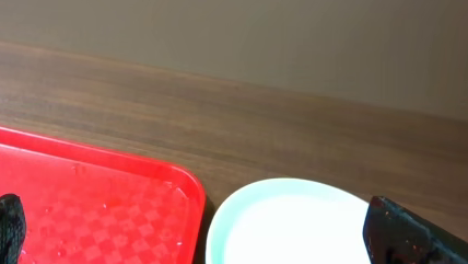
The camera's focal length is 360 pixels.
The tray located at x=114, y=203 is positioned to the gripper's left.
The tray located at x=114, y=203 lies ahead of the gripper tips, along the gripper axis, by 0.186 meters.
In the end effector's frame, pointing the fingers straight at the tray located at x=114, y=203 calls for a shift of 0.078 meters left and 0.173 meters down.
